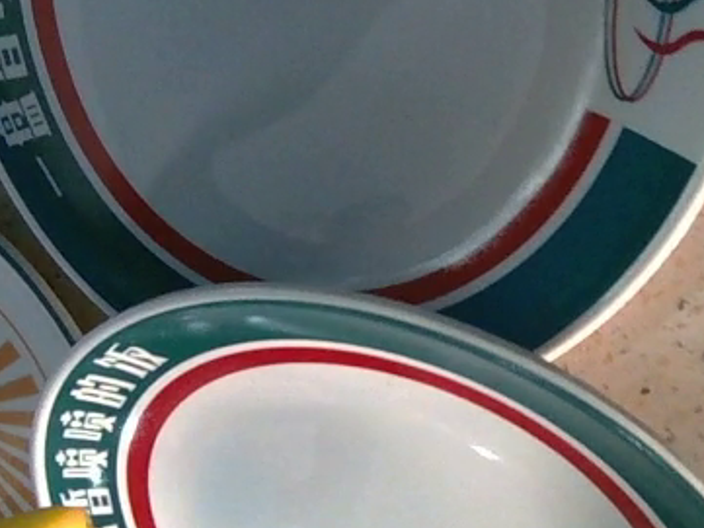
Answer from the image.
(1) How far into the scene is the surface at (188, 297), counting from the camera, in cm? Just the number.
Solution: 14.2
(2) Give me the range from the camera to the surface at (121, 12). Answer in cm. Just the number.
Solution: 18.1
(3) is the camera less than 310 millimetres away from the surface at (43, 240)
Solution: yes
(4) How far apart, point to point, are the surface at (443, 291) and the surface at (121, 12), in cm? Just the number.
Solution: 9.9
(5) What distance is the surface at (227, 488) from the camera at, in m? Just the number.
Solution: 0.197
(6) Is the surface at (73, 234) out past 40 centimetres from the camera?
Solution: no
